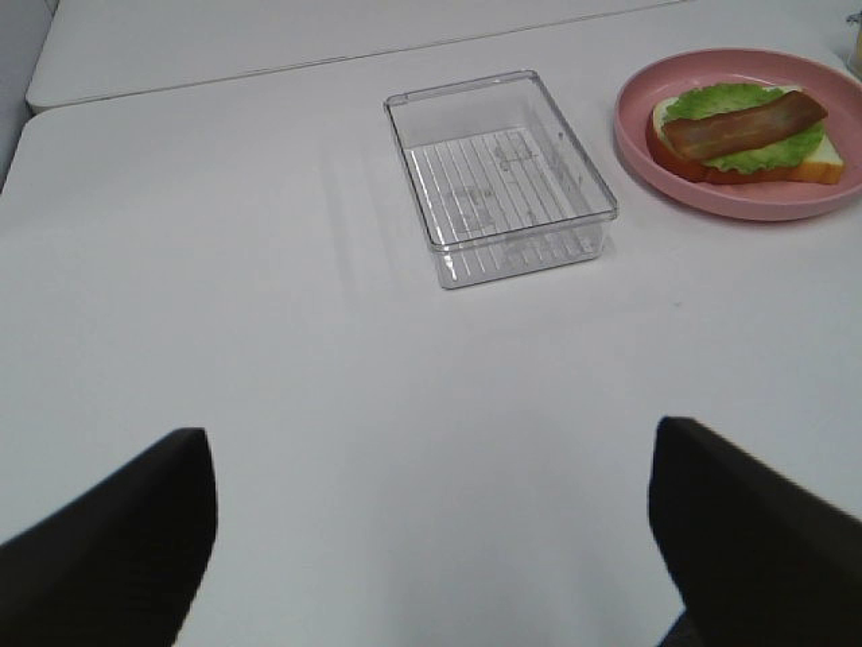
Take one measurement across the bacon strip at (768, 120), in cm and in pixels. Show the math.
Physical size ~ 12.4 cm
Endpoints: (672, 144), (822, 107)
Size in the image = sqrt((822 - 672)**2 + (144 - 107)**2) = 154 px
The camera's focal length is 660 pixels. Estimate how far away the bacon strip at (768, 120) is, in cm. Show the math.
Distance from the camera = focal length * physical size / size in the image = 660 * 12.4 / 154 = 53.1 cm
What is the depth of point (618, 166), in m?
0.56
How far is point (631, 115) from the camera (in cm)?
58.5
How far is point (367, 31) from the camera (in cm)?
73.4
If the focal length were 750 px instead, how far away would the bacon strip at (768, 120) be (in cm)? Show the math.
Distance from the camera = focal length * physical size / size in the image = 750 * 12.4 / 154 = 60.4 cm
